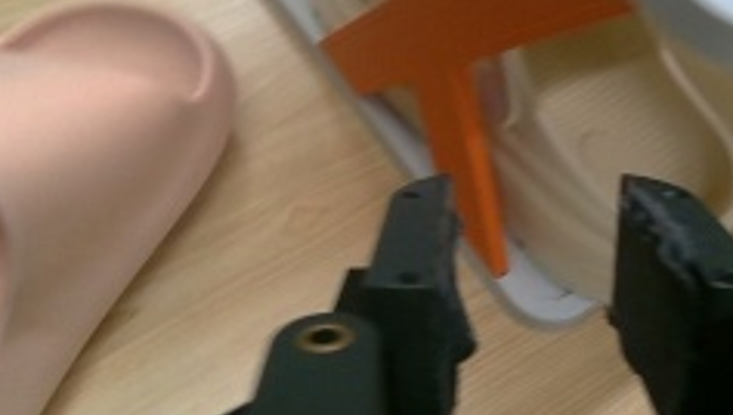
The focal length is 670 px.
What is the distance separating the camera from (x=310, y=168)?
0.309m

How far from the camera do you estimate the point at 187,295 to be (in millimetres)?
276

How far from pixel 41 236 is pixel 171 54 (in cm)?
10.7

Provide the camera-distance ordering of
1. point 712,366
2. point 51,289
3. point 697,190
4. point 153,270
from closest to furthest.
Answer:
point 712,366 < point 51,289 < point 697,190 < point 153,270

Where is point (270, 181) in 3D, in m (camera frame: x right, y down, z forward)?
(-0.040, -0.011, 0.304)

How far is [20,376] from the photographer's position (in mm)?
234

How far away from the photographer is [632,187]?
96 mm

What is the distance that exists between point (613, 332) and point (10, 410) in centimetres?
22.2

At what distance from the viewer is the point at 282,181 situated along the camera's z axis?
304mm

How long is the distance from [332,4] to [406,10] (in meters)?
0.088

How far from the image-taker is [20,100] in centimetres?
23.0

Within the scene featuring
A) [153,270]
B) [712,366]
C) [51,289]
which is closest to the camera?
[712,366]

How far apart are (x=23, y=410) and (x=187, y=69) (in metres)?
0.141

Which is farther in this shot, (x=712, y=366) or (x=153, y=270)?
(x=153, y=270)

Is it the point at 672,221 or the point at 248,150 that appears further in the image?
the point at 248,150

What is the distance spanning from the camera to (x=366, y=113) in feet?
1.031

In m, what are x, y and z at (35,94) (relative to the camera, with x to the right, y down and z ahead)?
(-0.105, -0.036, 0.234)

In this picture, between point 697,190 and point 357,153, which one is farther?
point 357,153

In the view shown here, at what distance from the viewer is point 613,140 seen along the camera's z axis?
0.274 metres

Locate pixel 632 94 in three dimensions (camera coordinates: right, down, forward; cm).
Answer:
(11.4, -4.9, 27.6)

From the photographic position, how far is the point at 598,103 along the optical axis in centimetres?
28.1

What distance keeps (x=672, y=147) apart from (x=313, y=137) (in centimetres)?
15.9

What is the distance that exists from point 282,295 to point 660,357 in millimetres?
207
